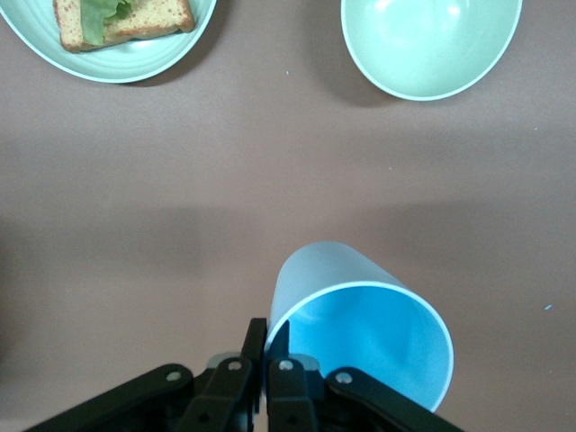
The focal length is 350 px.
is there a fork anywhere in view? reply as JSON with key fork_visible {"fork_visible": false}
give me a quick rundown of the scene A black gripper is at the bottom of the frame, with its fingers at the rim of a light blue cup on a plain grey-brown surface. A mint green plate with bread and a green leaf is at the top left, and a mint green bowl is at the top right. Both are partly cut off by the frame.
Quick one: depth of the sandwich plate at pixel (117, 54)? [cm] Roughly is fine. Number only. 32
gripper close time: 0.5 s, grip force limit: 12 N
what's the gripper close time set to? 0.5 s
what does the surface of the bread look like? It's pale and speckled with small brown spots, with a browner crust along the edge.
